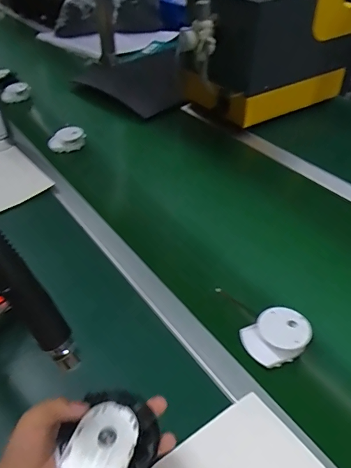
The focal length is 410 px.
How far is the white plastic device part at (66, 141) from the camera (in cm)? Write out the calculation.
Endpoints: (47, 144), (86, 135)
Actual span ≈ 9.5 cm
Span in pixels = √((86 - 47)² + (144 - 135)²) = 40 px
Distance from the camera = focal length × actual span / span in pixels = 410 × 9.5 / 40 = 97.4 cm
